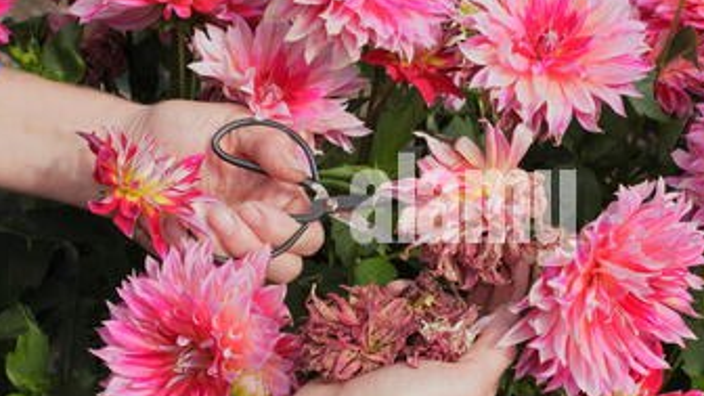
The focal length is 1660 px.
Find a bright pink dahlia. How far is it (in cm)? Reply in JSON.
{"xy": [614, 296], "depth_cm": 96.3}
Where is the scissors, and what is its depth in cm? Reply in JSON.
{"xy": [306, 185], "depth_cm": 106.9}
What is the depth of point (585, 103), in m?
1.028
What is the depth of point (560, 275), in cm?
94.7
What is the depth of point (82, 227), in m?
1.277
